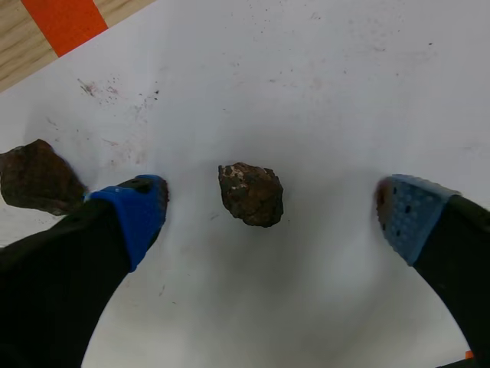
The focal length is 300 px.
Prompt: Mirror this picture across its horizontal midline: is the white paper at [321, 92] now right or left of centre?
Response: right

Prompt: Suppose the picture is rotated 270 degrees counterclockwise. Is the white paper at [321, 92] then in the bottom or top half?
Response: bottom

